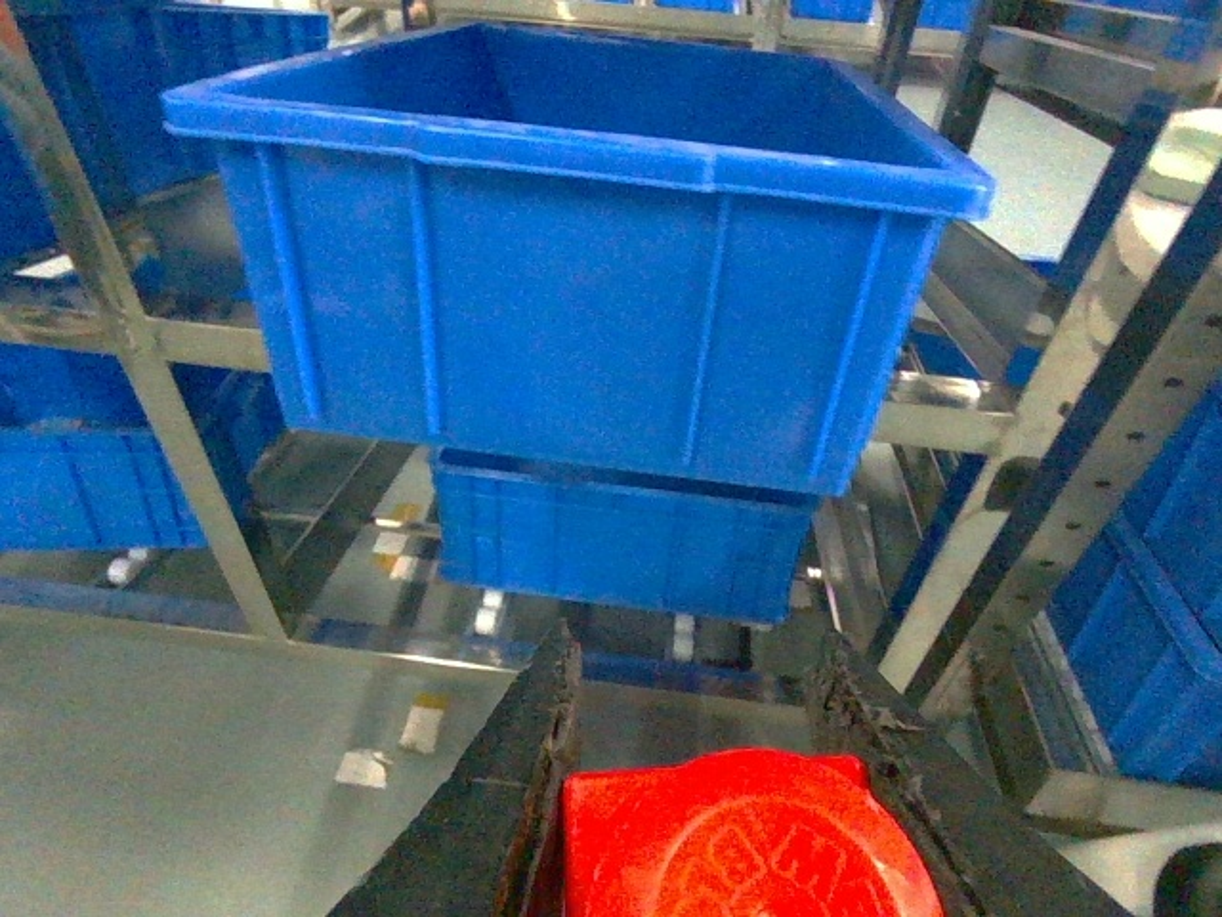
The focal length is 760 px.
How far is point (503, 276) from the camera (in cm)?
35.1
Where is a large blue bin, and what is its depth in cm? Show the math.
Position in the image: (575, 268)
Endpoints: (228, 201), (921, 290)
Size in pixels = √((921 - 228)² + (290 - 201)²) = 699 px
Real size ≈ 32.1 cm
Distance from the camera = focal length · real size / size in pixels = 760 · 32.1 / 699 = 34.9 cm
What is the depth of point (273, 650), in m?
0.859
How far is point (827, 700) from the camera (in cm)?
8.7
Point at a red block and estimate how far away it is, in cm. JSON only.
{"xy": [734, 841], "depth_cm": 6.5}
